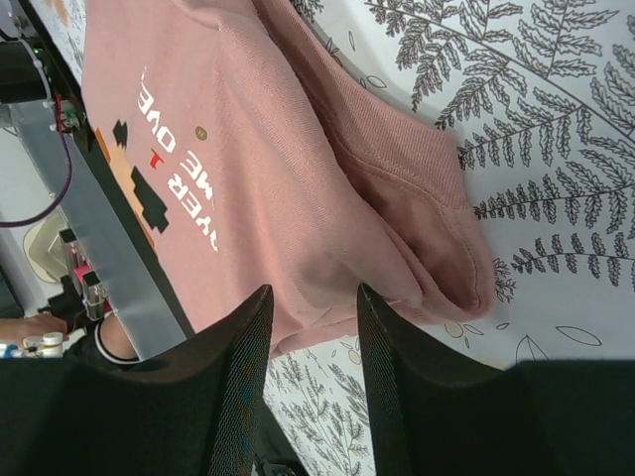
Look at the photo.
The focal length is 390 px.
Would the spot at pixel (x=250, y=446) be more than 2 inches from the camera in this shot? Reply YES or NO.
YES
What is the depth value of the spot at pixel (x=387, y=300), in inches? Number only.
5.8
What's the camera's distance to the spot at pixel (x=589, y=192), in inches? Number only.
4.2
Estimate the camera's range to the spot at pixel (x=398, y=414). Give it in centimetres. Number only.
7.1
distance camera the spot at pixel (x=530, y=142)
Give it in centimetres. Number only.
11.2
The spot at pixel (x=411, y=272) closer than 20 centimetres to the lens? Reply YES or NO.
YES
